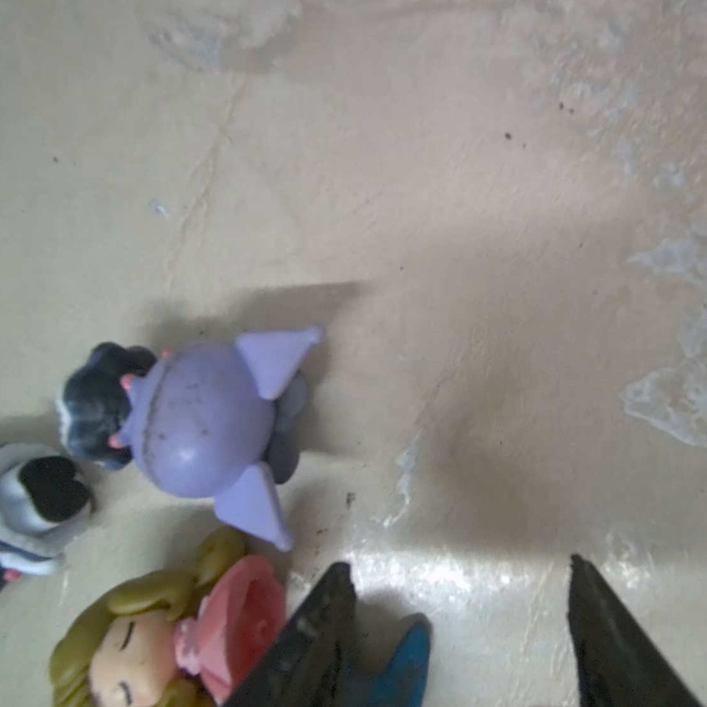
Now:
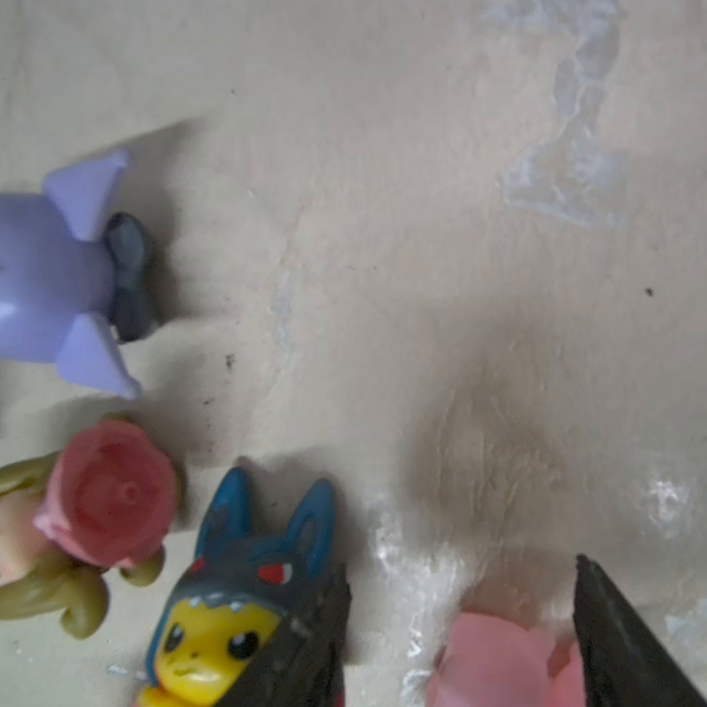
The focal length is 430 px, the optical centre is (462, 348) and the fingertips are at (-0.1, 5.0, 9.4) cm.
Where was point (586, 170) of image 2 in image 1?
[697, 400]
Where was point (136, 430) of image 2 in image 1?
[265, 564]
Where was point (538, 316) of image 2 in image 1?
[638, 512]
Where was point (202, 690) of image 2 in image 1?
out of view
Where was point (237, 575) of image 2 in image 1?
out of view
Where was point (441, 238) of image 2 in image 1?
[564, 429]
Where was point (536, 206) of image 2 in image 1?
[651, 420]
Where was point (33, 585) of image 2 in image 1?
out of view
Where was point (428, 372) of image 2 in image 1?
[532, 541]
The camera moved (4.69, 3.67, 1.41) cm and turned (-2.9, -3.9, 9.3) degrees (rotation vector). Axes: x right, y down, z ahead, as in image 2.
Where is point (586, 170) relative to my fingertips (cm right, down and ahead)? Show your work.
Match in image 1: (697, 400)
Lens distortion: small, but non-square pixels can throw off triangulation
Estimated depth ≈ 10.5 cm
Right of the camera ≈ 3.0 cm
Down from the camera ≈ -4.1 cm
From the fingertips = (right, down, depth) - fingertips = (3.0, -4.1, 10.5) - (-0.1, 5.0, 9.4) = (3.1, -9.1, 1.1) cm
Would closing now pinch that exact spot? no
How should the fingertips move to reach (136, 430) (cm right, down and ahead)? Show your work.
Match in image 1: (265, 564)
Lens distortion: small
Without the rotation = (265, 564) rotated by (2.9, 3.9, -9.3) degrees = (337, 557)
Disparity in x = 337 - 136 = 201 px
Pixels from centre = 337 - 462 = -125 px
Depth = (focal length × move right - pixels from centre × move ahead) / disparity = (430 × 4.69 - (-125) × 1.41) / 201 = (2016.7 - (-176.25)) / 201 = 2192.95 / 201 = 10.9 cm
Right of the camera = (x - centre x) × depth / focal length = (136 - 462) × 10.9 / 430 = -8.3 cm
Down from the camera = (y - centre y) × depth / focal length = (430 - 348) × 10.9 / 430 = 2.1 cm
From the fingertips = (right, down, depth) - fingertips = (-8.3, 2.1, 10.9) - (-0.1, 5.0, 9.4) = (-8.2, -2.9, 1.5) cm
Would closing now pinch that exact spot? no
